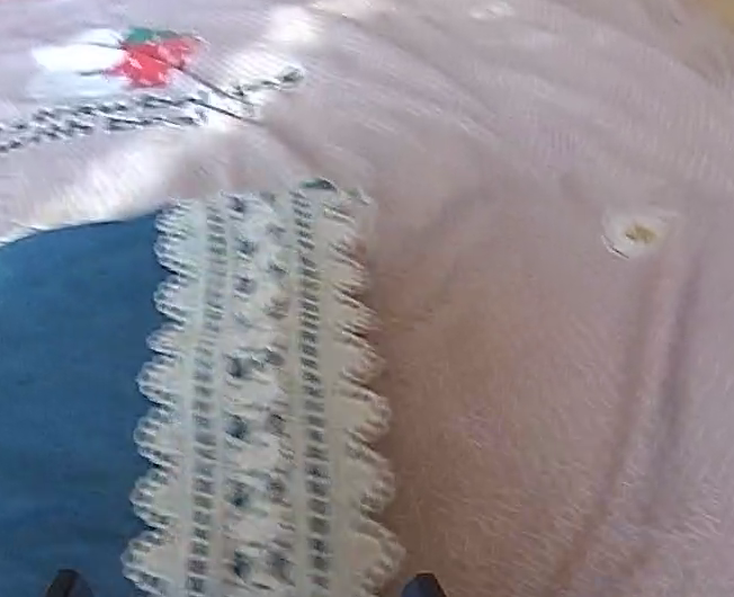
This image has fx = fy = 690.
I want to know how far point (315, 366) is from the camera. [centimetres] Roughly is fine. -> 21 cm
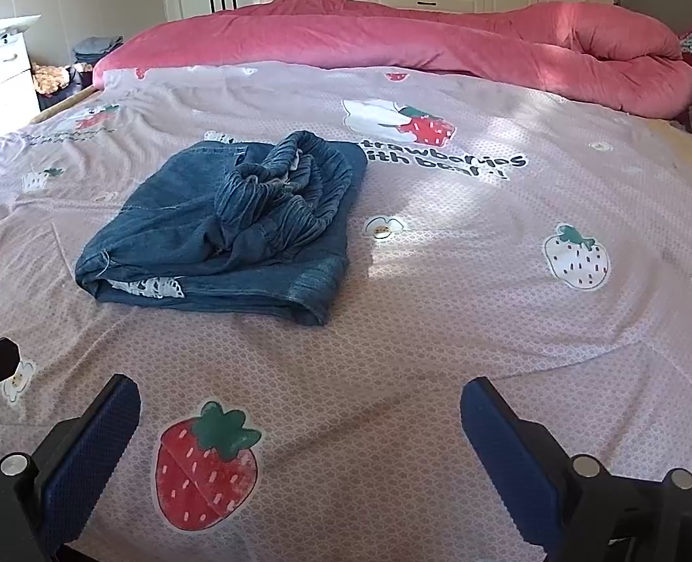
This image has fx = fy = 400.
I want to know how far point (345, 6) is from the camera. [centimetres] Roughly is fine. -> 137 cm
